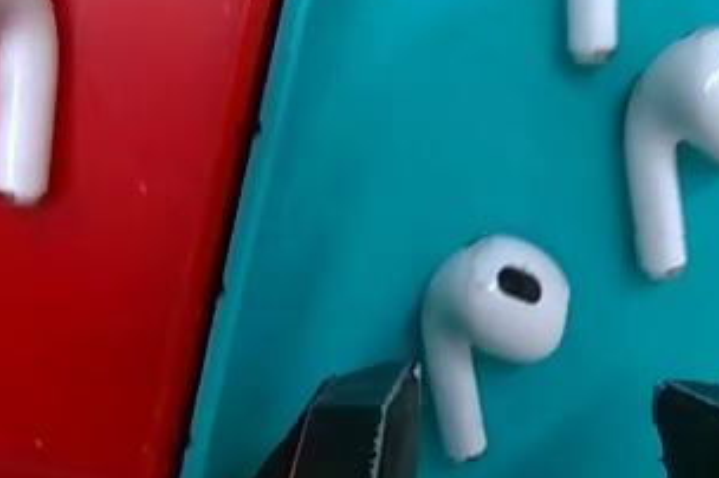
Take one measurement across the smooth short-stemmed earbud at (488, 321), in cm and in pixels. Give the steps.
Actual size: about 2.2 cm
Opposite edges: (433, 399), (540, 248)
Size in pixels = sqrt((540 - 433)^2 + (399 - 248)^2) = 185 px
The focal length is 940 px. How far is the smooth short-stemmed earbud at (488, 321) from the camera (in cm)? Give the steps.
Depth = focal length * actual size / size in pixels = 940 * 2.2 / 185 = 11.2 cm
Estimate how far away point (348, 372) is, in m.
0.102
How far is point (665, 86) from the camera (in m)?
0.103
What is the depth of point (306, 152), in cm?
10.1
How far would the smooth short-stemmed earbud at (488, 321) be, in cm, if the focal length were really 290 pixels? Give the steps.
Depth = focal length * actual size / size in pixels = 290 * 2.2 / 185 = 3.4 cm
